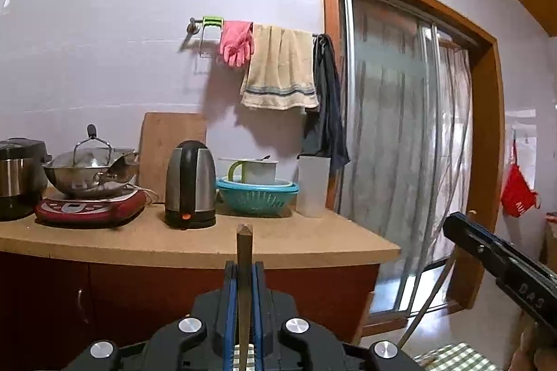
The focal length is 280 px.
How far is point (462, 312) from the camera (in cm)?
155.7
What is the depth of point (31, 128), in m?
0.97
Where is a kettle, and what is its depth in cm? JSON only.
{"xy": [190, 177], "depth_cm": 71.3}
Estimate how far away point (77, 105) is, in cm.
99.7
